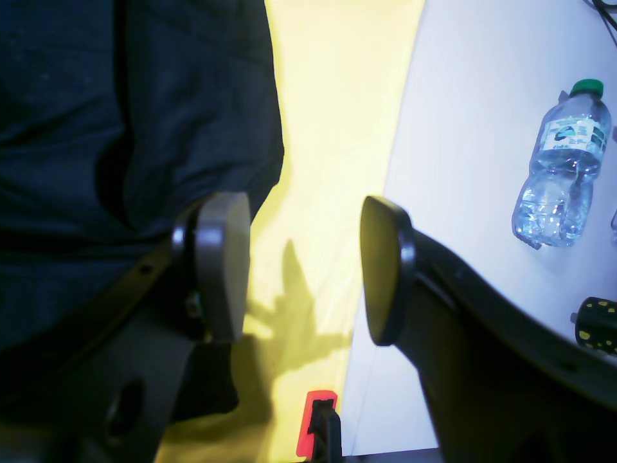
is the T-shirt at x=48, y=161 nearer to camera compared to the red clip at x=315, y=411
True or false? true
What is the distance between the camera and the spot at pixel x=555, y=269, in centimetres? About 49.1 centimetres.
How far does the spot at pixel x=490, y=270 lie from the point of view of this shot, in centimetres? Roughly 40.9 centimetres from the viewpoint.
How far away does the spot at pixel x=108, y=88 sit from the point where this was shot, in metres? The spot at pixel x=108, y=88 sits about 0.196 metres away.
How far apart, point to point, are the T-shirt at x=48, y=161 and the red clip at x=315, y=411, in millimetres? It's about 252 millimetres.
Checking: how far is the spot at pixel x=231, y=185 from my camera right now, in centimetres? The spot at pixel x=231, y=185 sits about 23.7 centimetres away.
